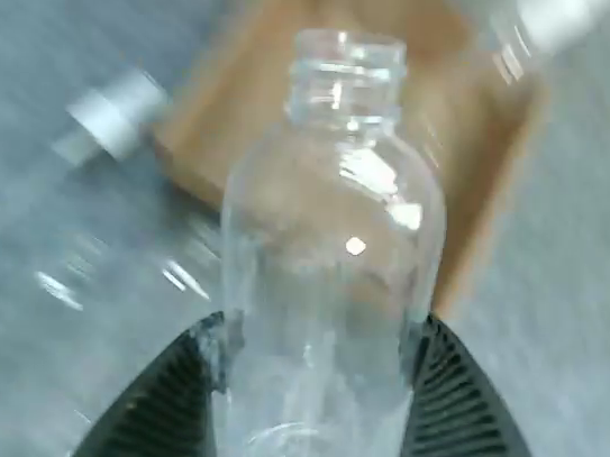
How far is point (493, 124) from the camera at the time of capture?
0.303 metres

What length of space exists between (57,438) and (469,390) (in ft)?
0.671

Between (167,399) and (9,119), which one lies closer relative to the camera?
(167,399)

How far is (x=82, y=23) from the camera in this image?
27.7 cm

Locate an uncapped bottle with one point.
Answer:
[335, 218]

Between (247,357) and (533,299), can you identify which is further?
(533,299)

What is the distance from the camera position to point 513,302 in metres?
0.284

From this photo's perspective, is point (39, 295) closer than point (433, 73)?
Yes

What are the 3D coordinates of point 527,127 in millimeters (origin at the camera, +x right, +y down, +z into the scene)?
(119, -54, 268)

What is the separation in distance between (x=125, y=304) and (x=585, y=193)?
0.275m

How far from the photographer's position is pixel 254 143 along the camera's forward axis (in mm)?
275

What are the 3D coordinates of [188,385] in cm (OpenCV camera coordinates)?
(-2.3, 3.0, 10.0)

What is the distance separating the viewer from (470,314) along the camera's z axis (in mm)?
278

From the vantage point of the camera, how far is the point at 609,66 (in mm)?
338

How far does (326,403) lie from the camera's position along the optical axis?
132 millimetres

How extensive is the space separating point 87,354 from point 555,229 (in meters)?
0.265

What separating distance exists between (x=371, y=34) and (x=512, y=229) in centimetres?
14.4

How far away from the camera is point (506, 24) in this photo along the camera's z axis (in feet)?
1.081
